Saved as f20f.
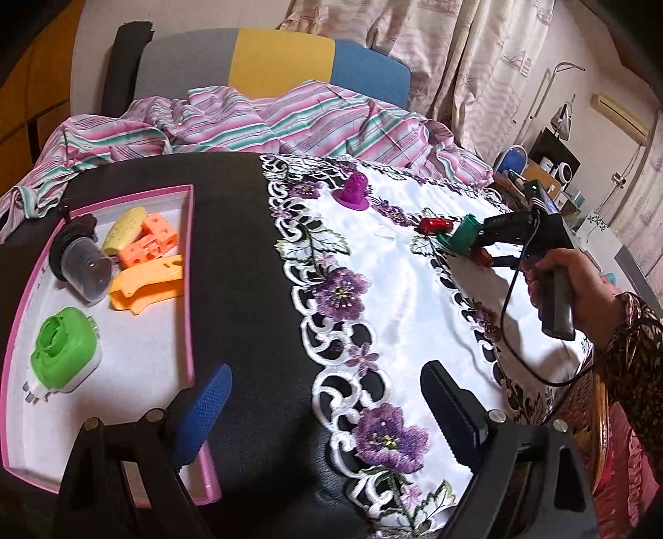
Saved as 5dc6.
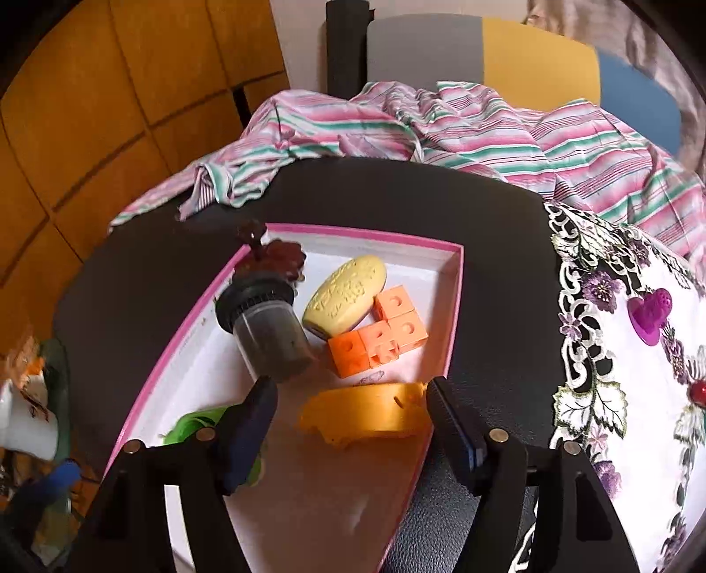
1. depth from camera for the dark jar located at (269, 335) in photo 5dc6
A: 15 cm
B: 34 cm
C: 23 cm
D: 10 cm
A: 15 cm
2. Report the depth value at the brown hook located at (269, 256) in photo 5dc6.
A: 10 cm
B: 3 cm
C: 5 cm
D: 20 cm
D: 20 cm
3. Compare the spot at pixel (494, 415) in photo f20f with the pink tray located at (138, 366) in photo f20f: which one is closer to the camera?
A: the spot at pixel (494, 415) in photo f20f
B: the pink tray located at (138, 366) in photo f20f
A: the spot at pixel (494, 415) in photo f20f
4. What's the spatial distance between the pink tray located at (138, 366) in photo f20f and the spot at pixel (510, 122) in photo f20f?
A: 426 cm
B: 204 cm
B: 204 cm
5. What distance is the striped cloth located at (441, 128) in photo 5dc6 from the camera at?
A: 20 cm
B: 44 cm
B: 44 cm
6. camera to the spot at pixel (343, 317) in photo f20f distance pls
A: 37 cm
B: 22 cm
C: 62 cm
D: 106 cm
B: 22 cm
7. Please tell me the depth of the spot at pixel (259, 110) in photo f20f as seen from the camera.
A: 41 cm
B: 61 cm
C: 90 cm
B: 61 cm
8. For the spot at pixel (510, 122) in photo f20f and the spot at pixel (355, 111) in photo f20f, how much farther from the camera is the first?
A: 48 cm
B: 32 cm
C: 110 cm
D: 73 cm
A: 48 cm
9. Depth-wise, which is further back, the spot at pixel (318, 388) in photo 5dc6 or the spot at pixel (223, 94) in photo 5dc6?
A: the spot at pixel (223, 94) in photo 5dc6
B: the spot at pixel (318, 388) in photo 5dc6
A: the spot at pixel (223, 94) in photo 5dc6
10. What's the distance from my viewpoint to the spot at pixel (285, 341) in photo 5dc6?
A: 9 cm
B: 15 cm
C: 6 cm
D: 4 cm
B: 15 cm
